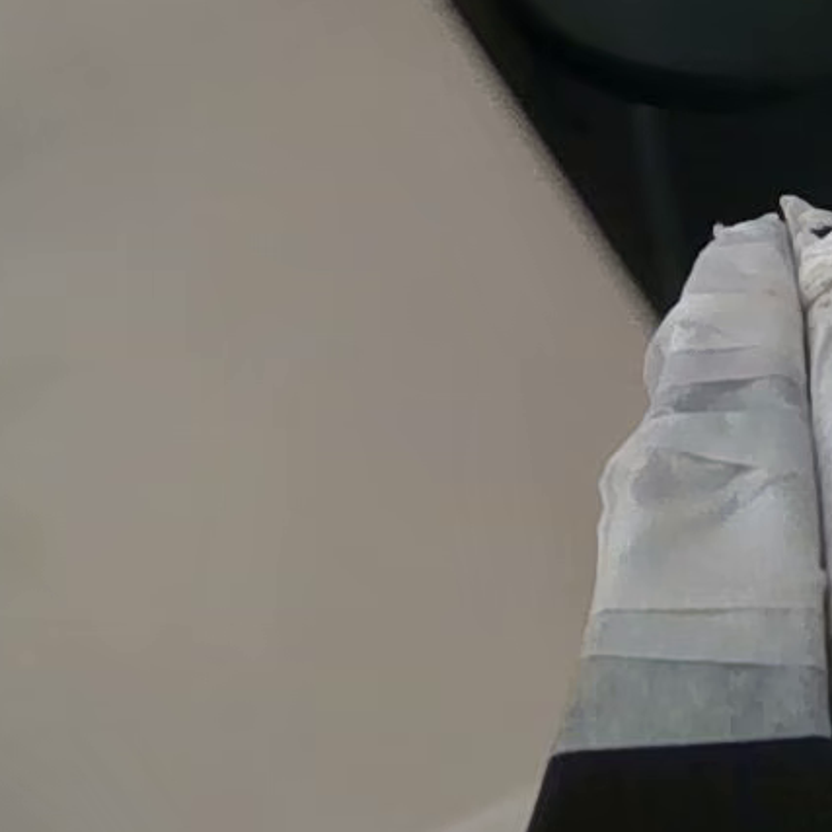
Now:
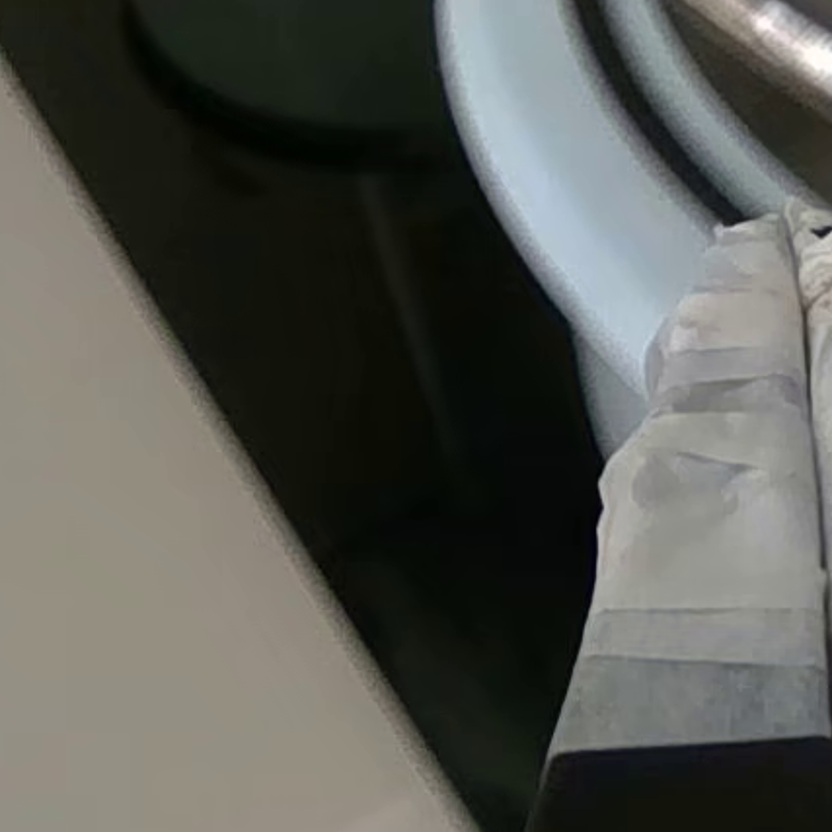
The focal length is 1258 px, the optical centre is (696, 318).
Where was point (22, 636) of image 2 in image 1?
[476, 391]
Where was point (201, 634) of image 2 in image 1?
[613, 401]
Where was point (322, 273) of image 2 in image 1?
[703, 154]
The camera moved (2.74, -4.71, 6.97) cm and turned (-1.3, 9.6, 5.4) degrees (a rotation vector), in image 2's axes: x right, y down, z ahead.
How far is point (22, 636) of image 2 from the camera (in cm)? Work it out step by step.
Match in image 1: (476, 391)
Lens distortion: small
Corrected for the turn = (476, 391) rotated by (1.3, -9.6, -5.4) degrees = (258, 396)
Disparity in y = 396 - 636 = -240 px
Pixels from centre = 396 - 318 = 78 px
Depth = (focal length * move down - pixels from centre * move ahead) / disparity = (1258 * (-4.71) - 78 * 6.97) / (-240) = (-5925.18 - 543.66) / (-240) = -6468.84 / (-240) = 27.0 cm
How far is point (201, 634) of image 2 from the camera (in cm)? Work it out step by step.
Match in image 1: (613, 401)
Lens distortion: small
Corrected for the turn = (613, 401) rotated by (1.3, -9.6, -5.4) degrees = (405, 392)
Disparity in y = 392 - 634 = -242 px
Pixels from centre = 392 - 318 = 74 px
Depth = (focal length * move down - pixels from centre * move ahead) / disparity = (1258 * (-4.71) - 74 * 6.97) / (-242) = (-5925.18 - 515.78) / (-242) = -6440.96 / (-242) = 26.6 cm
